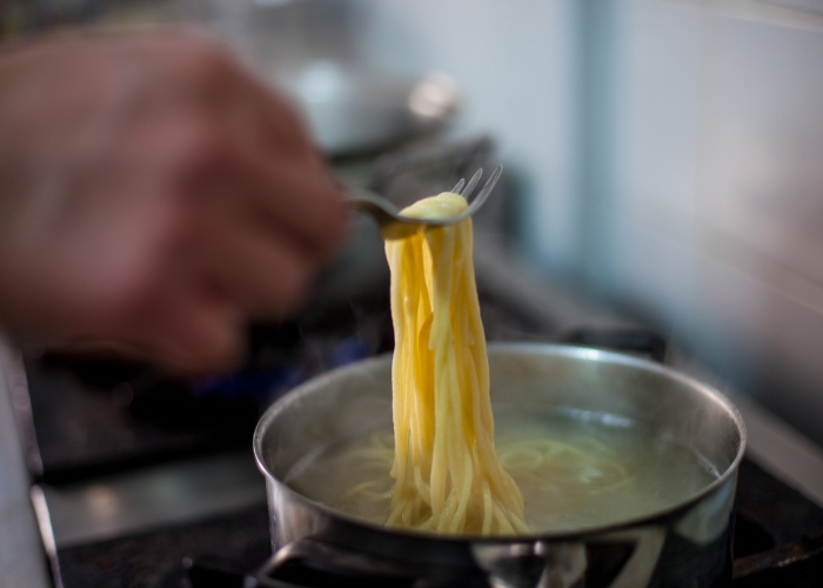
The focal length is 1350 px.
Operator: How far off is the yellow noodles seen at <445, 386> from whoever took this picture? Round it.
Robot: 60 cm
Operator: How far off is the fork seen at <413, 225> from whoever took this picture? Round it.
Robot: 56 cm
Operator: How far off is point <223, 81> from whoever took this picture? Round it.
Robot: 48 cm
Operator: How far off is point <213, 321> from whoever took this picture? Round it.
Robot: 47 cm
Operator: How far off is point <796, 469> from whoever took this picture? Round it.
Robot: 73 cm
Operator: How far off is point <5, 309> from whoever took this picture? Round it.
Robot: 46 cm
